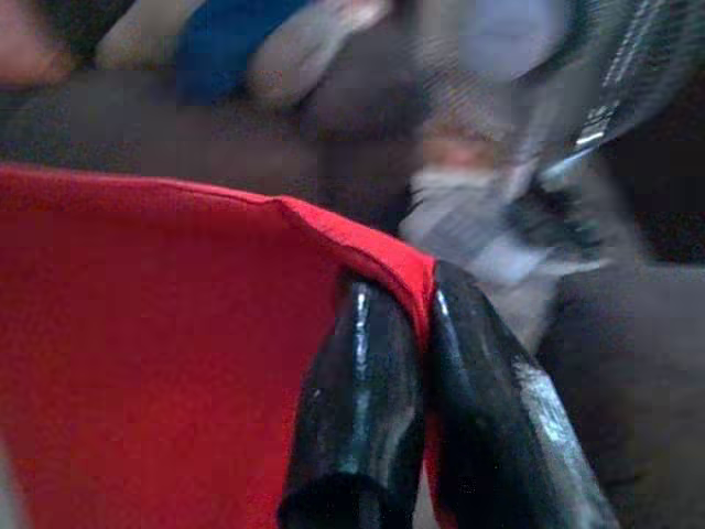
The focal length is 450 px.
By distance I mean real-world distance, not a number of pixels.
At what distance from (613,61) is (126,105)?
2.955 ft

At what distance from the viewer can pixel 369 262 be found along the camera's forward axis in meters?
0.073

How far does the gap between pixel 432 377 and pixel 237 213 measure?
0.060m

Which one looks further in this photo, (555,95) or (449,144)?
(449,144)

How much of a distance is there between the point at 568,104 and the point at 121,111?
0.858 metres

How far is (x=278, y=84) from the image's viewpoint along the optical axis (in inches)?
37.81

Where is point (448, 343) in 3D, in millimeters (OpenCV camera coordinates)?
(14, 12, 65)

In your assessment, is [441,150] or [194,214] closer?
[194,214]

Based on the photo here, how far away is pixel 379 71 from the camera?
34.43 inches

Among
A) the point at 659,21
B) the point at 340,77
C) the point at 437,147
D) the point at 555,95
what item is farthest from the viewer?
the point at 437,147

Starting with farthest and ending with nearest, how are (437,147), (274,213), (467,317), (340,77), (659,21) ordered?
1. (437,147)
2. (340,77)
3. (659,21)
4. (274,213)
5. (467,317)

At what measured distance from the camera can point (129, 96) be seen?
96.1cm

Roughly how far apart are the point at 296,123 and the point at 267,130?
0.215 feet

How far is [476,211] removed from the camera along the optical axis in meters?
0.819

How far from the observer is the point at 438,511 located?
0.205ft

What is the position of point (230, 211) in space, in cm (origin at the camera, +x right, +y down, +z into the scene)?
(-2.8, -1.1, 10.3)

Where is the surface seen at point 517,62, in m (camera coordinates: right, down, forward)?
(0.189, -0.227, 0.512)

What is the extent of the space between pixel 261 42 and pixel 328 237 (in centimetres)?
98.5

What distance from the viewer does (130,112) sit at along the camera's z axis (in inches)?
36.95

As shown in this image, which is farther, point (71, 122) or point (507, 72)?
point (71, 122)

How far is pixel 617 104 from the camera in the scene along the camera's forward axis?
52.4 centimetres

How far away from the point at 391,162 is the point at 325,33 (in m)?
0.304

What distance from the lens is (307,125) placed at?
0.924 meters
